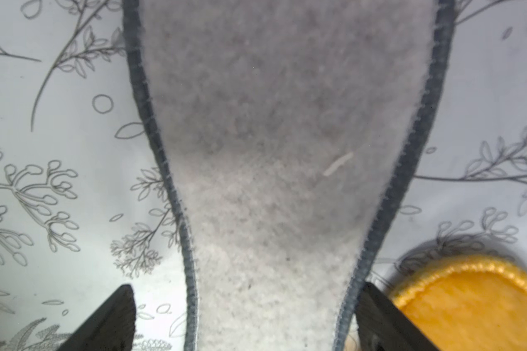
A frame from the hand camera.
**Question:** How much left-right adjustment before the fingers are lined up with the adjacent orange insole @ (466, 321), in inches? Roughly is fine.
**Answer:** 3 in to the right.

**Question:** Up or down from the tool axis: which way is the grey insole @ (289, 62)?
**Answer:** Up.

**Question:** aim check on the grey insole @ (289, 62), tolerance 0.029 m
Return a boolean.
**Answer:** False

